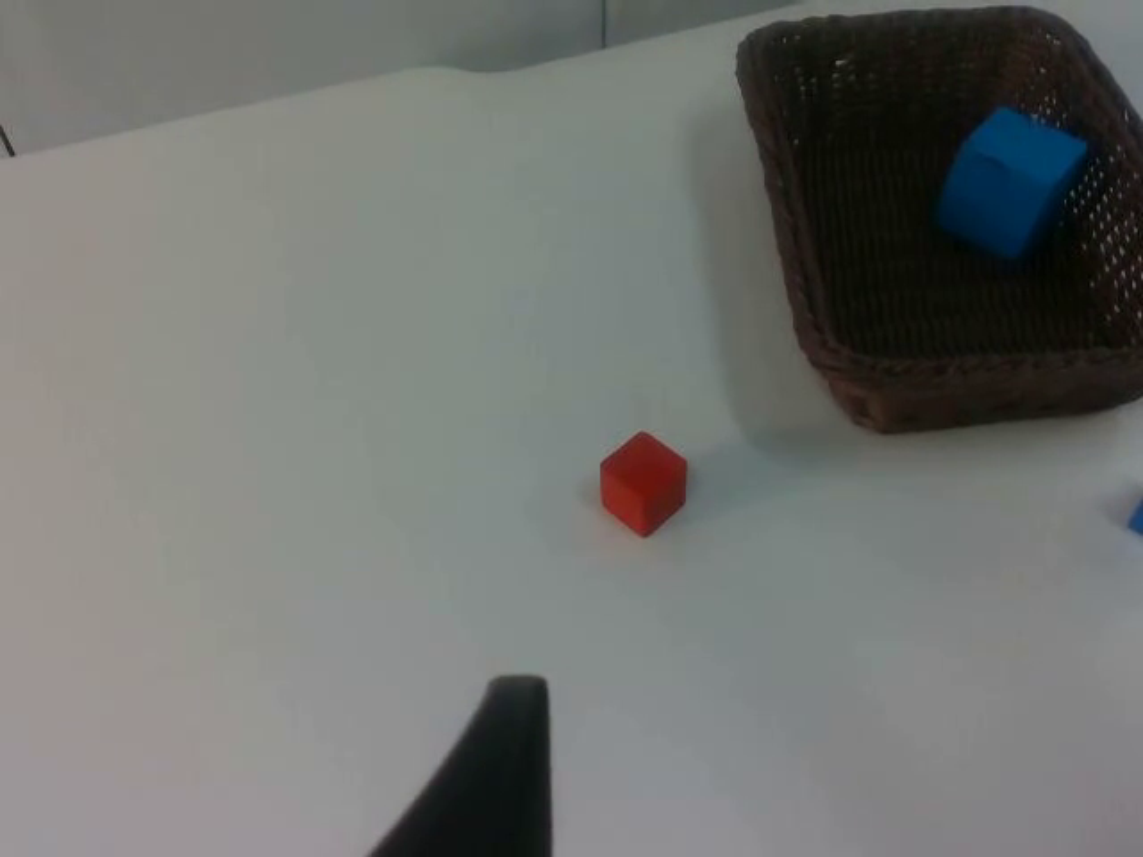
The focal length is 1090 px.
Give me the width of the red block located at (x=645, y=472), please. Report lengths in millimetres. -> Roughly 39 millimetres
